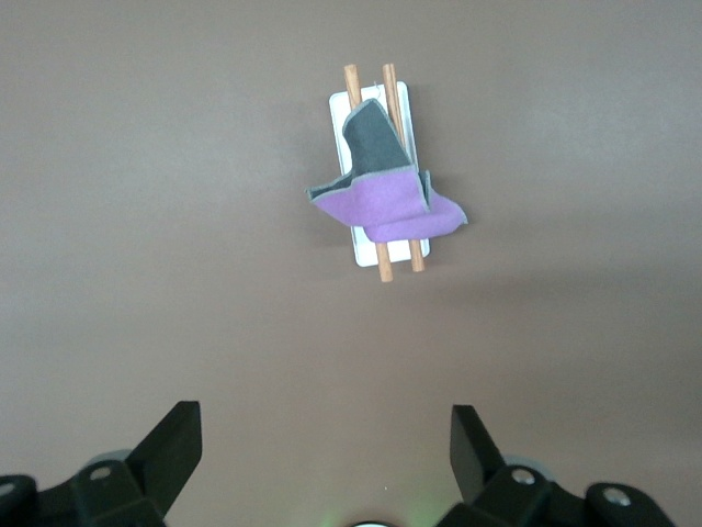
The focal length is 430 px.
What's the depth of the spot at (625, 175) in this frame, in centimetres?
58.2 centimetres
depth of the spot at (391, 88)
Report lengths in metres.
0.478 metres
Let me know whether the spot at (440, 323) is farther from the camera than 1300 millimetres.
No
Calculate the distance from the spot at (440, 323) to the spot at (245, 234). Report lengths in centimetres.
31.8 centimetres
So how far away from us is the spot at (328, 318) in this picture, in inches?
25.3 inches
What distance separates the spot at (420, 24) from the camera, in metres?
0.559 metres
